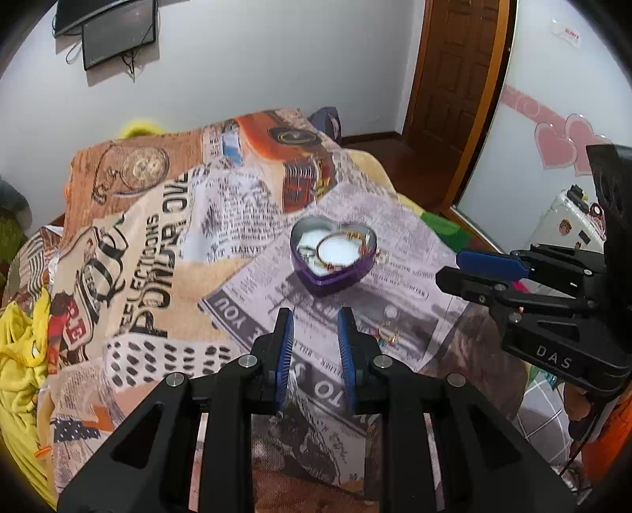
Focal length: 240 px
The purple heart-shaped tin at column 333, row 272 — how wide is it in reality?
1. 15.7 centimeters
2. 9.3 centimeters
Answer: 2
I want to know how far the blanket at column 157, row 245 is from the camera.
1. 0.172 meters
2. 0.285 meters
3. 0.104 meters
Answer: 2
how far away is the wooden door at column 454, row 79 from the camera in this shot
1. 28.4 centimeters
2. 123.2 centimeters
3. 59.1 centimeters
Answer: 2
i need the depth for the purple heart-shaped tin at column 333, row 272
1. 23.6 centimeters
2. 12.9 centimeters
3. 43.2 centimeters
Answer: 1
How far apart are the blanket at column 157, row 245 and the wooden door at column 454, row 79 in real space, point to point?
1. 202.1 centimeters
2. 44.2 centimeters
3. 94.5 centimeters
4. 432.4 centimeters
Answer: 1
